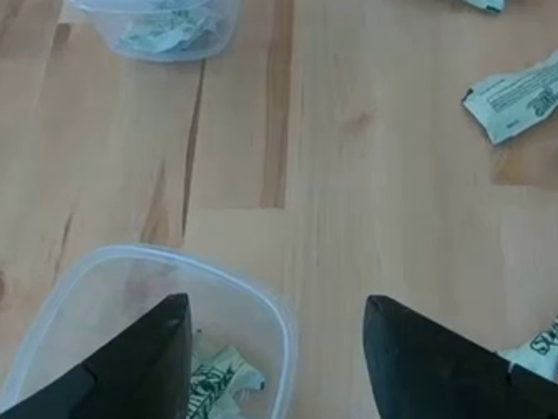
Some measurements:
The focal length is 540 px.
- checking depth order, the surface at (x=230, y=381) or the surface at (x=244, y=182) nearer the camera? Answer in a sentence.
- I'd say the surface at (x=230, y=381).
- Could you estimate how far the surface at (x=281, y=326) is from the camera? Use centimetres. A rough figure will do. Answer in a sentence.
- It's about 21 centimeters away.
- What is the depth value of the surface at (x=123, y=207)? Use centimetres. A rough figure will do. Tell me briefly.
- Estimated at 24 centimeters.
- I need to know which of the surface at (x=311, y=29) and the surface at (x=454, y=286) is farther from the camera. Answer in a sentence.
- The surface at (x=311, y=29) is more distant.
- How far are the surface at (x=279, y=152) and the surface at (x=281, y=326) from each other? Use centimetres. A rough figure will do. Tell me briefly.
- About 8 centimeters, straight-line.
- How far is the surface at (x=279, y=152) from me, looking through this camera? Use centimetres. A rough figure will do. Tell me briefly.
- 25 centimeters, roughly.
